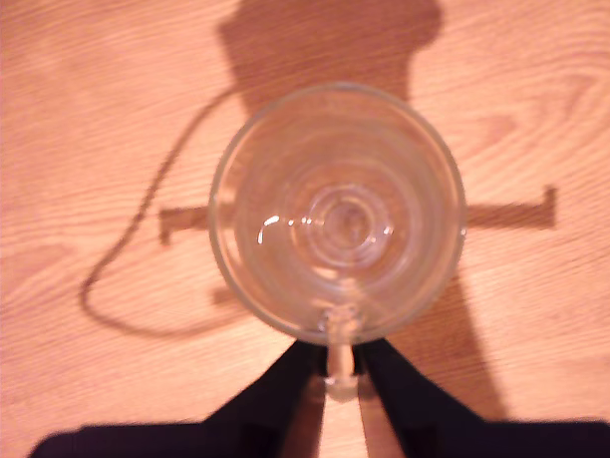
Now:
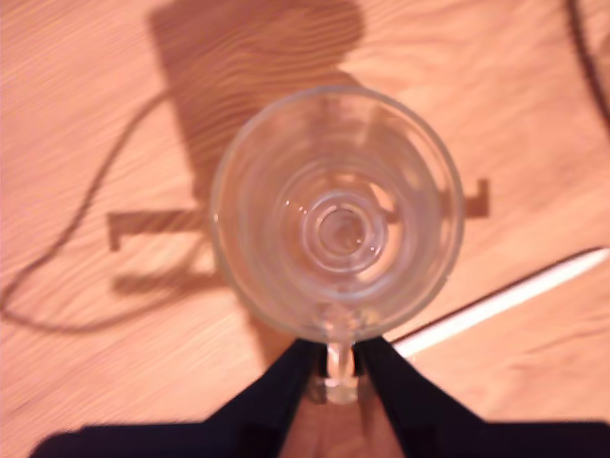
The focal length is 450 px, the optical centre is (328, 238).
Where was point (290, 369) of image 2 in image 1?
on the gripper
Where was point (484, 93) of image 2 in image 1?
out of view
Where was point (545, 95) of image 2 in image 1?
out of view
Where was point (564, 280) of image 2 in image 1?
out of view
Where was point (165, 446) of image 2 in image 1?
on the gripper
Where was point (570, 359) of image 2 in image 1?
out of view
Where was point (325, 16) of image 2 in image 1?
out of view
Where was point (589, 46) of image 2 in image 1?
out of view
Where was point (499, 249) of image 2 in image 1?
out of view
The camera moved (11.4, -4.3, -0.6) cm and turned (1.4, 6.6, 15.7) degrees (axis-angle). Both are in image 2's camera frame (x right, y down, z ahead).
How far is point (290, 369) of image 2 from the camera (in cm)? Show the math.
Same point in image 1: it moves with the camera, so can't triangulate
Depth ≈ 9.9 cm
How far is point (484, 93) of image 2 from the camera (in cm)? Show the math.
Same point in image 1: out of view, so can't triangulate
Depth ≈ 22.9 cm
